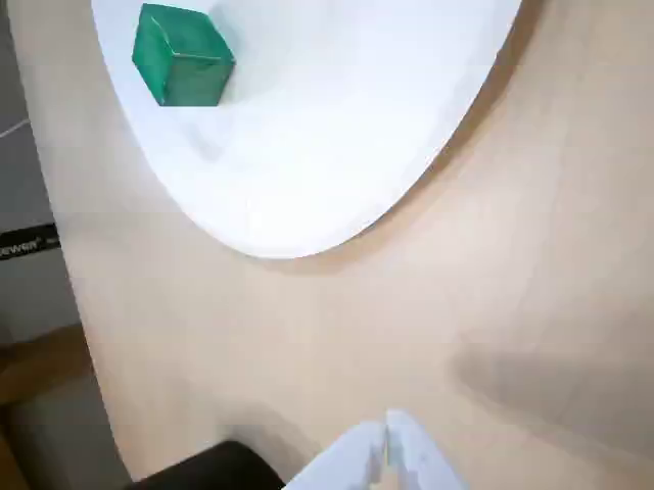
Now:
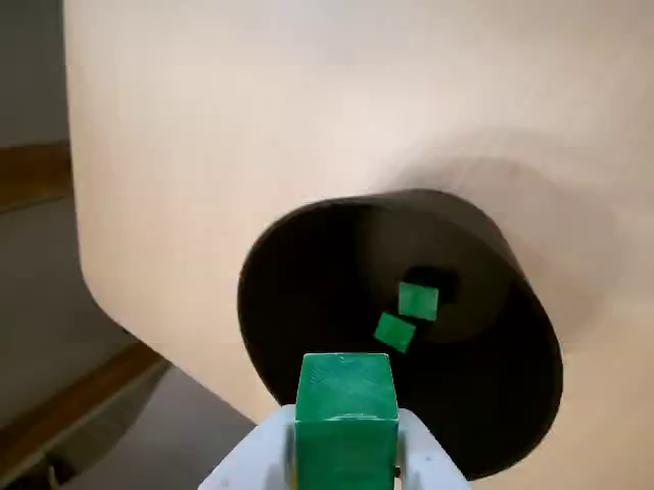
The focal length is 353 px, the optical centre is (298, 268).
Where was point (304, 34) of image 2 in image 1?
[155, 306]
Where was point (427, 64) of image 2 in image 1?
[213, 335]
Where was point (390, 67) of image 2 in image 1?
[197, 334]
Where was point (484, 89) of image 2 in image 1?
[246, 357]
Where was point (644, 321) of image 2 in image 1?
out of view
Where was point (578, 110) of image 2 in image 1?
[302, 381]
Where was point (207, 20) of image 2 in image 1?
[117, 290]
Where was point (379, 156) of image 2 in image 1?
[215, 393]
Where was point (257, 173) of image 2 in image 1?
[164, 389]
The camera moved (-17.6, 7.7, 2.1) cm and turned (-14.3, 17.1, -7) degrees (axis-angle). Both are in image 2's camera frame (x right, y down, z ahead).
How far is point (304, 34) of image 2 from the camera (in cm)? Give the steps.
Match in image 1: (155, 306)
Lens distortion: small
Corrected for the turn = (155, 306) rotated by (14.3, -17.1, 7) degrees = (9, 187)
Disparity in x = 9 - 304 = -295 px
Pixels from centre = 9 - 298 = -289 px
Depth = (focal length × move right - pixels from centre × move ahead) / disparity = (353 × (-17.6) - (-289) × 2.1) / (-295) = (-6212.8 - (-606.9)) / (-295) = -5605.9 / (-295) = 19.0 cm
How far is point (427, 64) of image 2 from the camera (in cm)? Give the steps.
Match in image 1: (213, 335)
Lens distortion: small
Corrected for the turn = (213, 335) rotated by (14.3, -17.1, 7) degrees = (88, 229)
Disparity in x = 88 - 427 = -339 px
Pixels from centre = 88 - 298 = -210 px
Depth = (focal length × move right - pixels from centre × move ahead) / disparity = (353 × (-17.6) - (-210) × 2.1) / (-339) = (-6212.8 - (-441)) / (-339) = -5771.8 / (-339) = 17.0 cm
